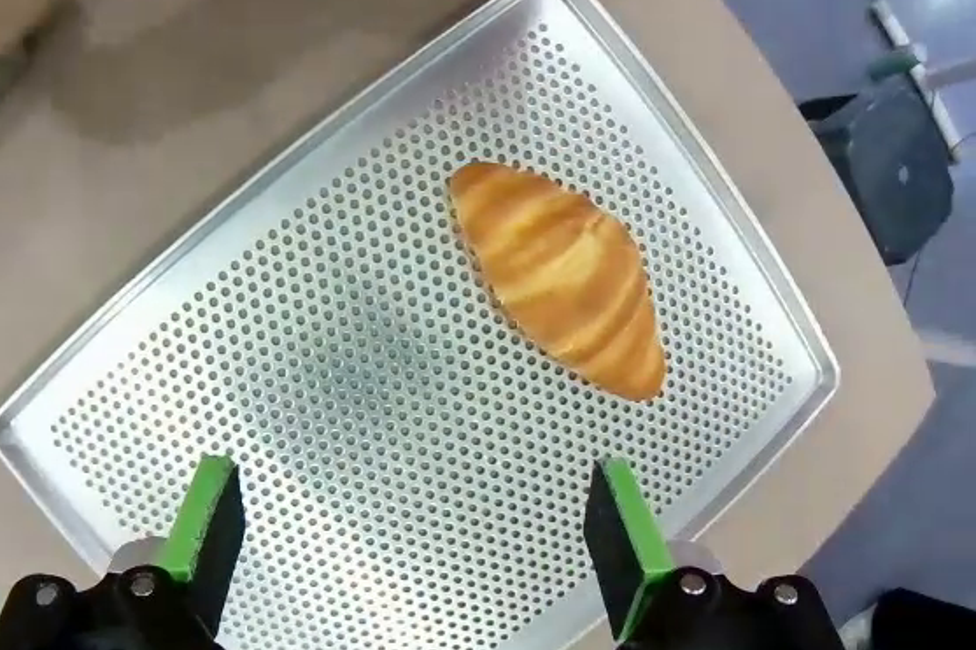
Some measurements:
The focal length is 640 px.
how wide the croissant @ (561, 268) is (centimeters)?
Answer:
6 cm
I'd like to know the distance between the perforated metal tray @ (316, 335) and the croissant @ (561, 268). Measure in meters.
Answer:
0.12 m
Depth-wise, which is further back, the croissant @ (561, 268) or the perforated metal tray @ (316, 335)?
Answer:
the perforated metal tray
